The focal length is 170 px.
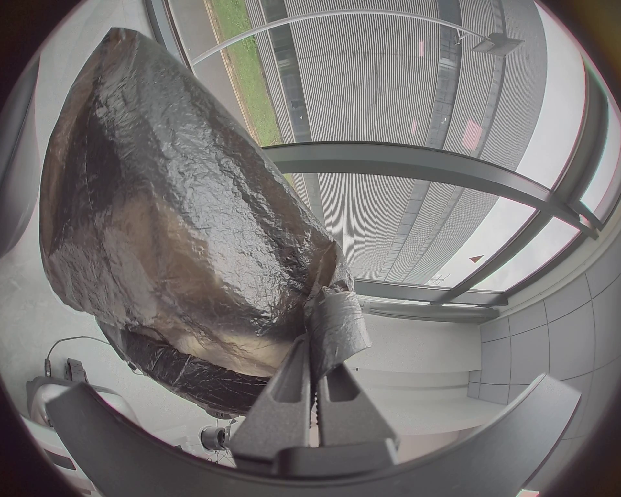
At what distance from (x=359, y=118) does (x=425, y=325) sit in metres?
2.519

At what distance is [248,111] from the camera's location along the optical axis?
60.9cm

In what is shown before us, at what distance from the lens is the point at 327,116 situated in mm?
577

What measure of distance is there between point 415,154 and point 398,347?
2.227 metres

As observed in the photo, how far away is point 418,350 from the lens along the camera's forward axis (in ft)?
5.917

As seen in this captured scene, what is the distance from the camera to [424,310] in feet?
6.254

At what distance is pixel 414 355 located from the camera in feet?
5.843

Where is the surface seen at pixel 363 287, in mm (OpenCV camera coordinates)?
(612, 431, 1838)

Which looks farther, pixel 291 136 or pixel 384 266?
pixel 384 266

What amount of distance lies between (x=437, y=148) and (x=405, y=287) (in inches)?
60.24

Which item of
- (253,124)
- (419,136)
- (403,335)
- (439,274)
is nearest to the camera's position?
(419,136)

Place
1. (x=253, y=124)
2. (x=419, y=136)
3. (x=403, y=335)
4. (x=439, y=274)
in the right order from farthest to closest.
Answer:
(x=403, y=335) > (x=439, y=274) > (x=253, y=124) > (x=419, y=136)

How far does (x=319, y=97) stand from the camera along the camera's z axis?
51.4cm

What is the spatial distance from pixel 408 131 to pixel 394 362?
2.412 metres

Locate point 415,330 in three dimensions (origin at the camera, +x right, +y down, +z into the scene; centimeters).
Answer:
(141.5, 107.6, 187.9)

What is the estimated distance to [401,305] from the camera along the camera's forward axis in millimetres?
1982

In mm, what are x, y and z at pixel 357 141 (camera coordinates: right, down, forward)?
(208, -476, 638)

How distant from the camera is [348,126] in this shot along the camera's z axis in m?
0.592

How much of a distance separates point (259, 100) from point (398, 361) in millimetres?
2810

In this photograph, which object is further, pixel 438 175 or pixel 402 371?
pixel 402 371

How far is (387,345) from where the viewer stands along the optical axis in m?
1.828

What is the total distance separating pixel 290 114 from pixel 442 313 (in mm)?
2712

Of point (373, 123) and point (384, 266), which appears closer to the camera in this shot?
point (373, 123)
